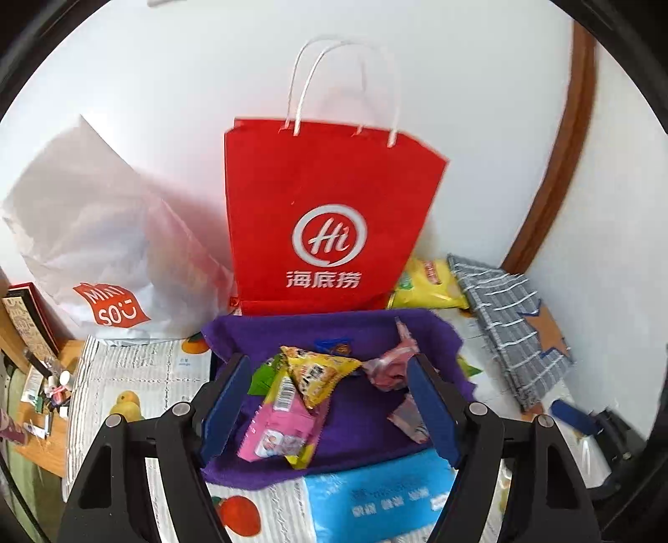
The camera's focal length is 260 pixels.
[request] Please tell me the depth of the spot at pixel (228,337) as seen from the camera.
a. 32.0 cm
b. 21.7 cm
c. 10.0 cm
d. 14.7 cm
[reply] a
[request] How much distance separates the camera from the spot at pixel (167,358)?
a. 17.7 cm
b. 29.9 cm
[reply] b
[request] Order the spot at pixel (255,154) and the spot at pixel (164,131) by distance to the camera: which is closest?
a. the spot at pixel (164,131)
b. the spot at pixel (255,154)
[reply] b
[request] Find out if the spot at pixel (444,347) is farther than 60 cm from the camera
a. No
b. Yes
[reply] a
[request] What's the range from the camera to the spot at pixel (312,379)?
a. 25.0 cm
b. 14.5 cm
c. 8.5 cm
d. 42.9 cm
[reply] a
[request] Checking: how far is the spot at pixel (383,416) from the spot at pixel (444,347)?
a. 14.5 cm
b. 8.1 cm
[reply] a
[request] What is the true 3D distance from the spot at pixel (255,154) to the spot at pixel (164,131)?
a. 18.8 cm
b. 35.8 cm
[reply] a
